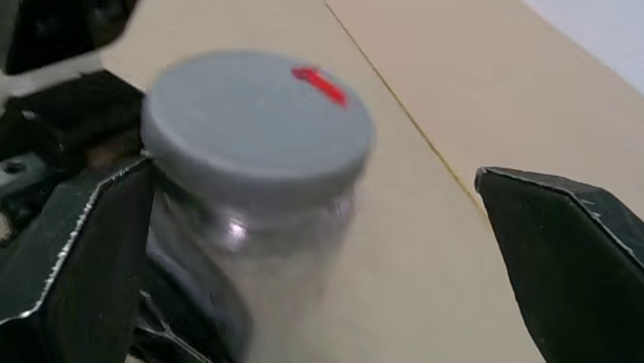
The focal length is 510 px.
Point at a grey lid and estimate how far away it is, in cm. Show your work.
Location: (252, 133)
Endpoints: (143, 120), (371, 141)
Span in the image = √((371 - 143)² + (141 - 120)²) = 229 px
Real span ≈ 4.5 cm
Depth = focal length · real span / span in the image = 510 · 4.5 / 229 = 10.0 cm
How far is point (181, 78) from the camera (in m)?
0.110
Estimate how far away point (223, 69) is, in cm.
11.5
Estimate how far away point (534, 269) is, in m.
0.083
